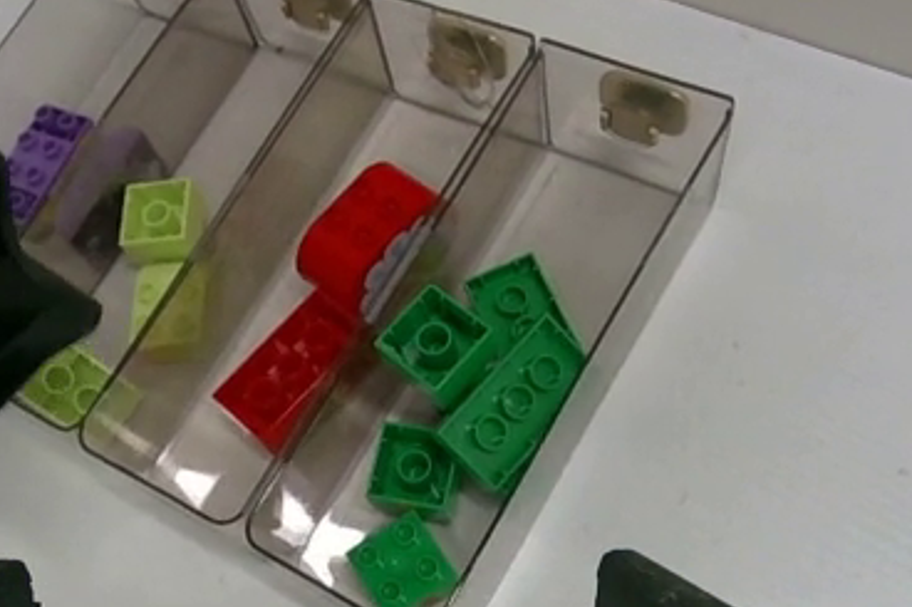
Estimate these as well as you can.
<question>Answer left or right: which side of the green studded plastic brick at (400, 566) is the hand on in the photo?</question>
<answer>Left.</answer>
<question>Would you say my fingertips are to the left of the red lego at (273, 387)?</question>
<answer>No.</answer>
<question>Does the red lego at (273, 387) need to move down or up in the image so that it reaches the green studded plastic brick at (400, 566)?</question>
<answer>Down.</answer>
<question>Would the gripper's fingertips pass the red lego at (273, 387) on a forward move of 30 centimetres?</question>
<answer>Yes.</answer>
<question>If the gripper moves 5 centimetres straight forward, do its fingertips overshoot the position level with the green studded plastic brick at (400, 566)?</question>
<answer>No.</answer>
